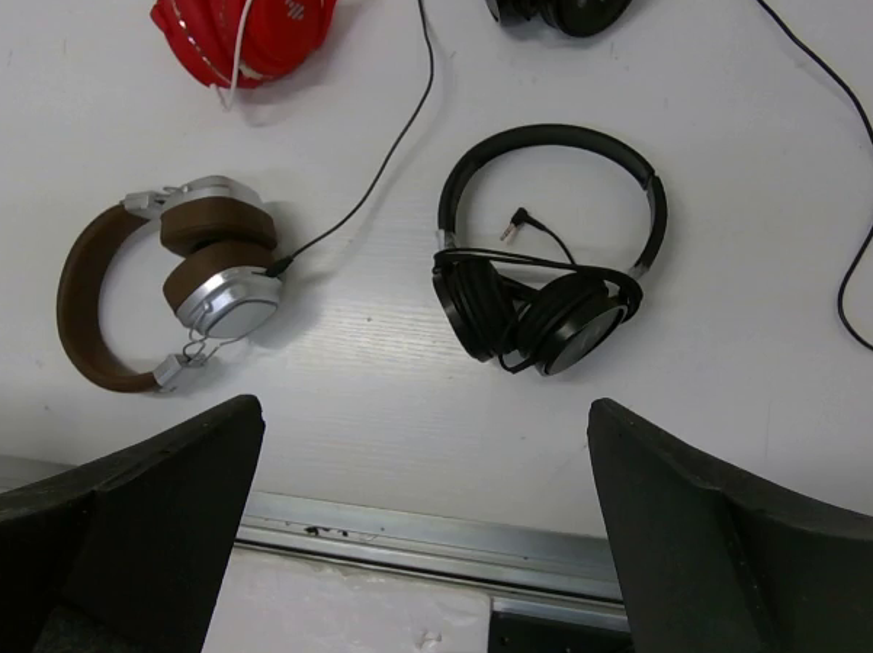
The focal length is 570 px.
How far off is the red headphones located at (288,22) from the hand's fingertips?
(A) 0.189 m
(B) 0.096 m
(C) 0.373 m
C
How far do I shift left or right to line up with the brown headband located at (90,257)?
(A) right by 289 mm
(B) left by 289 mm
B
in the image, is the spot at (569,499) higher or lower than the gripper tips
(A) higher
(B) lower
B
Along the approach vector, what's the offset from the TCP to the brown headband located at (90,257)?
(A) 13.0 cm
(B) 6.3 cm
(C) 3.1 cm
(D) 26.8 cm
D
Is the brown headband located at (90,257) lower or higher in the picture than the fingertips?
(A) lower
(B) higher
B
